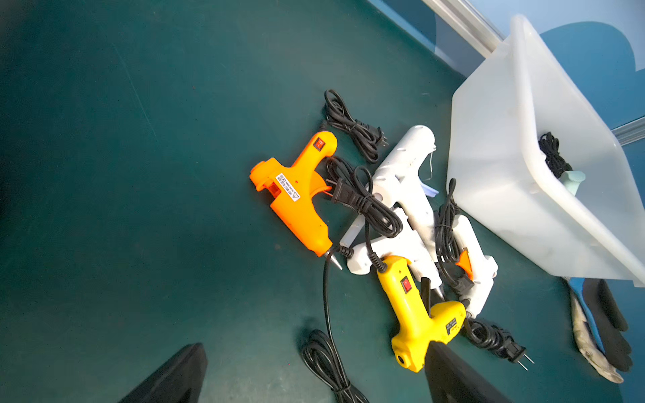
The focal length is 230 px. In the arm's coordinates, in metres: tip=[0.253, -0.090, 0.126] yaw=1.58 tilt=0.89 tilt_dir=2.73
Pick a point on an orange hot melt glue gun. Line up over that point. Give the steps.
Orange hot melt glue gun: at (294, 183)
Going straight down, the gripper lands at: (260, 316)
Error right in the image ≈ 0.018 m
Error up in the image ≈ 0.107 m
Image right, in the arm's axes = (cos(yaw), sin(yaw)) = (cos(1.58), sin(1.58)) = (-0.009, 1.000)
Image up, in the arm's axes = (-sin(yaw), cos(yaw)) = (-1.000, -0.009)
Move = error right × image right + error up × image up = 0.018 × (-0.009, 1.000) + 0.107 × (-1.000, -0.009) = (-0.107, 0.017) m
Goal = tip + move = (0.253, -0.090) + (-0.107, 0.017) = (0.146, -0.073) m
Length of the move = √((-0.107)² + 0.017²) = 0.108 m
Lined up before moving (within 0.02 m)? 0.108 ≥ 0.02, so no
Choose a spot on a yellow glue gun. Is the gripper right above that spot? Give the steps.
Yellow glue gun: at (424, 329)
Going straight down, the gripper lands at: (260, 316)
Error right in the image ≈ 0.161 m
Error up in the image ≈ -0.016 m
Image right, in the arm's axes = (cos(yaw), sin(yaw)) = (cos(1.58), sin(1.58)) = (-0.009, 1.000)
Image up, in the arm's axes = (-sin(yaw), cos(yaw)) = (-1.000, -0.009)
Move = error right × image right + error up × image up = 0.161 × (-0.009, 1.000) + (-0.016) × (-1.000, -0.009) = (0.015, 0.161) m
Goal = tip + move = (0.253, -0.090) + (0.015, 0.161) = (0.268, 0.071) m
Length of the move = √(0.015² + 0.161²) = 0.162 m
Lined up (within 0.02 m)? 0.162 ≥ 0.02, so no
